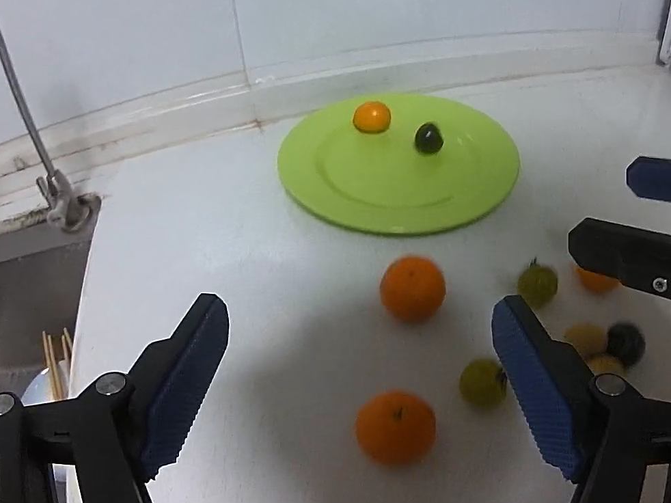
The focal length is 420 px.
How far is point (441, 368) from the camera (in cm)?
23.0
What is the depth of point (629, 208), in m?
0.325
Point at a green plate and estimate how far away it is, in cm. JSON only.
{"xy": [365, 191], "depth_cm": 35.5}
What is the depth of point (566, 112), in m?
0.463
